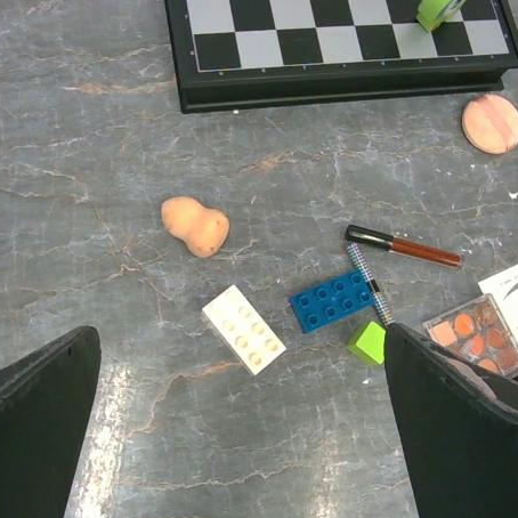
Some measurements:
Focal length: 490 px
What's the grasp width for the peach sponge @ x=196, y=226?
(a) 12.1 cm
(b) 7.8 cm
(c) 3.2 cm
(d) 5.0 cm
c
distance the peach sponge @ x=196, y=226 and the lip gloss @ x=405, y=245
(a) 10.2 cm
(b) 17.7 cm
b
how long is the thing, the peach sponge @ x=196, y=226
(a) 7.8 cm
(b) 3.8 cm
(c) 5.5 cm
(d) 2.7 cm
c
